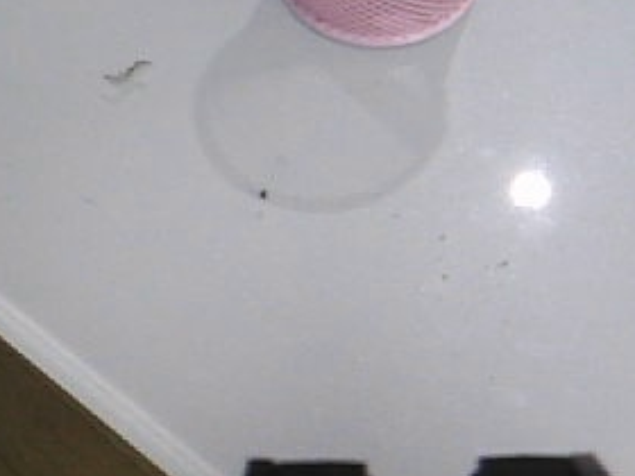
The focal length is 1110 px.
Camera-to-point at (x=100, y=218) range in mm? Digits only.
394

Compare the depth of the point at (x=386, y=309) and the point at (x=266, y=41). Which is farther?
point at (x=266, y=41)

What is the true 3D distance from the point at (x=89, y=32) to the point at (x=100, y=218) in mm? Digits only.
84

